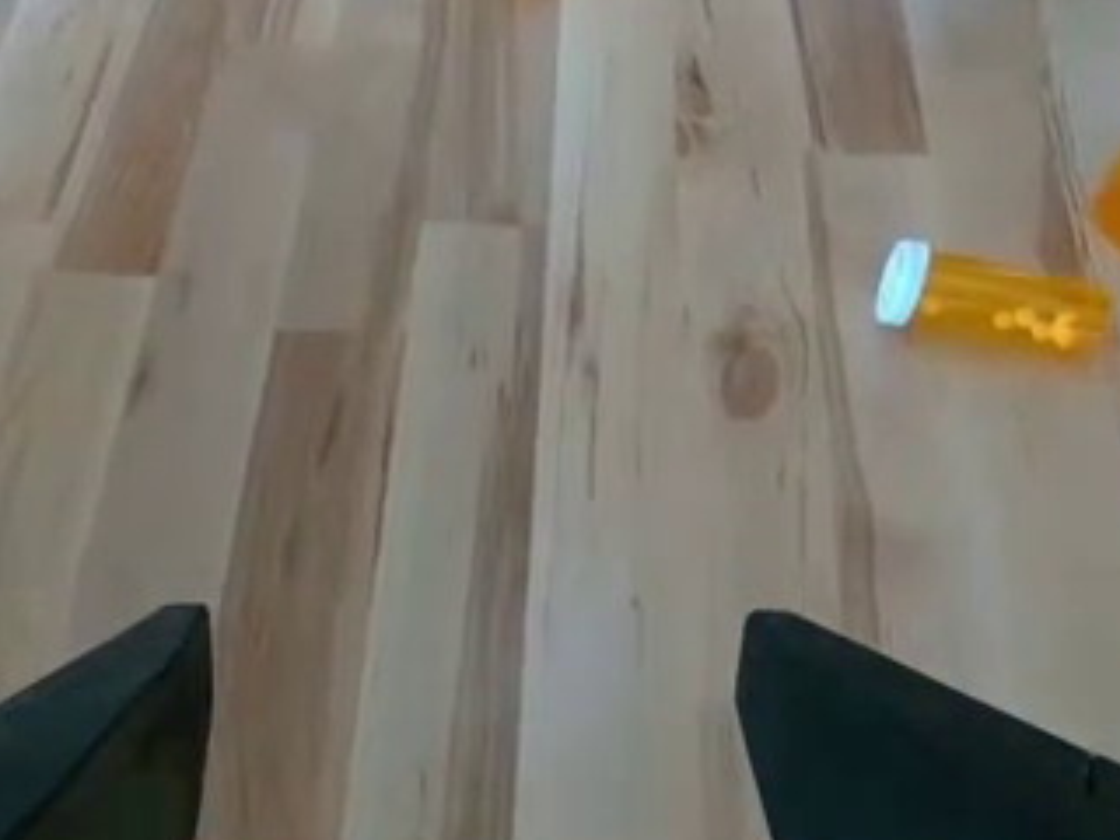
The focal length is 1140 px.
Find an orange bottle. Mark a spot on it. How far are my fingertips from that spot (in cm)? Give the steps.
Where the fingertips would meet: pixel (501, 666), depth ≈ 11.0 cm
Orange bottle: pixel (960, 299), depth ≈ 35.5 cm
Forward = object depth - fingertip depth = 35.5 - 11.0 = 24.5 cm
Right of the fingertips ≈ 16.8 cm
Down from the fingertips ≈ -7.2 cm
Total distance = √(forward² + right² + down²) = √(24.5² + 16.8² + (-7.2)²) = 30.6 cm
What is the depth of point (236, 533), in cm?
34.8
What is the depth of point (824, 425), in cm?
35.6
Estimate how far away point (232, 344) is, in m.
0.383
